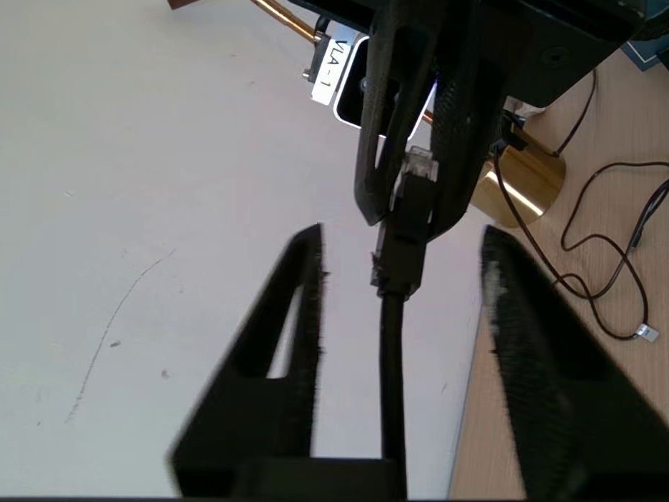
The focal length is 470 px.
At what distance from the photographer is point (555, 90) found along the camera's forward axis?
0.166 meters

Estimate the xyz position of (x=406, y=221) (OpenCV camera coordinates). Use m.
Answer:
(0.019, -0.008, 0.118)

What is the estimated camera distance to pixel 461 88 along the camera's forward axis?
135 millimetres

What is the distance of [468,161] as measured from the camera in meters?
0.134

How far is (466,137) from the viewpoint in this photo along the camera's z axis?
0.135 metres

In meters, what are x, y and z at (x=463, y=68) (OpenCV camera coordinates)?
(0.038, -0.054, 0.135)

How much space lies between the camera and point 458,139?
0.436ft

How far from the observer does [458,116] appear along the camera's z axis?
0.133 meters

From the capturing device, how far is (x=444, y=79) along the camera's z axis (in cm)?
13.8

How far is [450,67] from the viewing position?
0.138 metres

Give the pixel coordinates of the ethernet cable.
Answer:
[392, 367]
